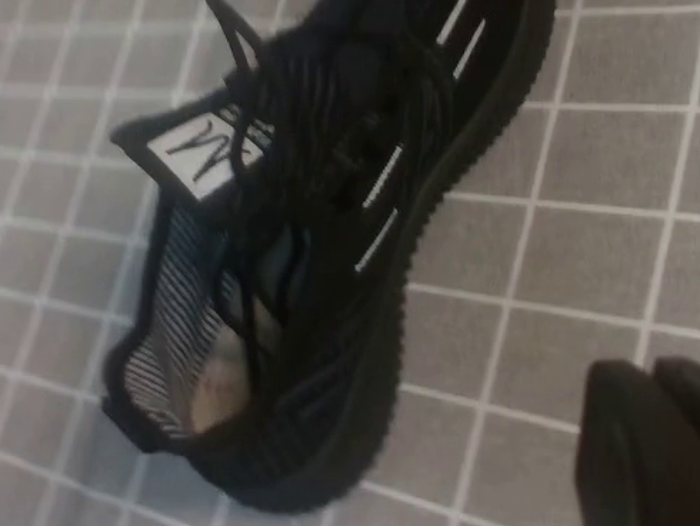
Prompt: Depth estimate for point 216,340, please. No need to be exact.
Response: Roughly 37 cm.

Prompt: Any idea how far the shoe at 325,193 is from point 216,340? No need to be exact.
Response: Estimated: 9 cm.

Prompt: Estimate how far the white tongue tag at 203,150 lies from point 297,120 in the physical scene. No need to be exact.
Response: Roughly 4 cm.

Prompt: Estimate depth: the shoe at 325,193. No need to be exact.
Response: Approximately 32 cm.

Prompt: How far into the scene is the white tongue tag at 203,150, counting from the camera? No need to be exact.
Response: Looks like 33 cm.

